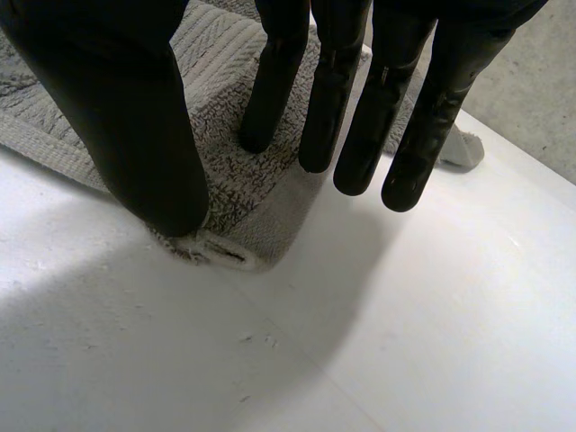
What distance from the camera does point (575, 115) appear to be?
46.9cm

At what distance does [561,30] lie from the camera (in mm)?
449

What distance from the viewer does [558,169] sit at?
1.629 feet

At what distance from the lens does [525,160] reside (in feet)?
1.555

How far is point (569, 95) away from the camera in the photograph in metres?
0.465

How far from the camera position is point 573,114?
1.539 feet

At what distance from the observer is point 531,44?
468 mm

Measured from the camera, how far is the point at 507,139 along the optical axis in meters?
0.517
